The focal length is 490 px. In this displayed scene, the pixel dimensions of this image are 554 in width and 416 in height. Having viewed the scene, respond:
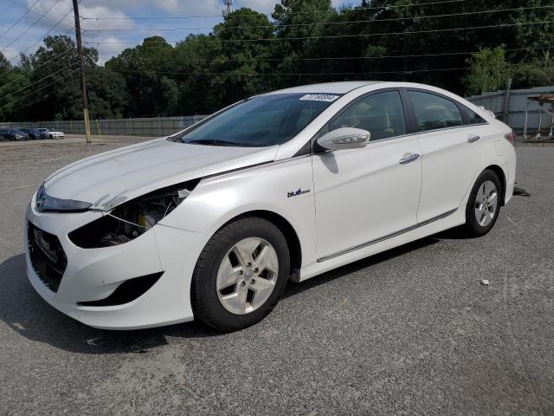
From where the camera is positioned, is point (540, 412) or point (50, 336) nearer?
point (540, 412)

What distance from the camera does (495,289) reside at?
3.75 metres

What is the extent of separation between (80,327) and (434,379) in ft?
7.34

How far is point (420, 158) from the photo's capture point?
13.5ft

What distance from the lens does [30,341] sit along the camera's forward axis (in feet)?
10.1

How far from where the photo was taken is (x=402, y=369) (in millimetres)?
2688

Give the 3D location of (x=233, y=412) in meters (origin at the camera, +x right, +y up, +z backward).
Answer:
(-0.21, -0.98, -2.36)

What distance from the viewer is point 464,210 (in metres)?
4.73

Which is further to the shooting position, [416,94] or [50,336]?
[416,94]

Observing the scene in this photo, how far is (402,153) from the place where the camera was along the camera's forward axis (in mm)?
3996

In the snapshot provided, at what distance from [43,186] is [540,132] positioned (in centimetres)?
2020

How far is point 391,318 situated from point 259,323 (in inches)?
35.3

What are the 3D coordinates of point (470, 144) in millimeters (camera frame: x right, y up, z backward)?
(1854, 610, -4676)

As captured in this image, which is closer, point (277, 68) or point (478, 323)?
point (478, 323)

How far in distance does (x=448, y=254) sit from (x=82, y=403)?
3.40m

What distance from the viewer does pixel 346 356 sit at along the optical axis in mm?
2828

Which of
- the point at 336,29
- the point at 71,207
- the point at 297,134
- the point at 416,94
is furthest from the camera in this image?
the point at 336,29

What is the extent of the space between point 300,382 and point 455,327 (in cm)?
120

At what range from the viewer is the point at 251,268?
3.11 metres

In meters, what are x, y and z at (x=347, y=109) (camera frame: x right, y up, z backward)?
(0.54, 0.76, -3.76)

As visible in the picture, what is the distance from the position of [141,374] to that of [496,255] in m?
3.38

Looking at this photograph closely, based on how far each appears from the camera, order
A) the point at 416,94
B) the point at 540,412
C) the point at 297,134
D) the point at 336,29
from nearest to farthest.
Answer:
the point at 540,412, the point at 297,134, the point at 416,94, the point at 336,29

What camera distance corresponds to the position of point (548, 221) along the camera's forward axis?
566 centimetres
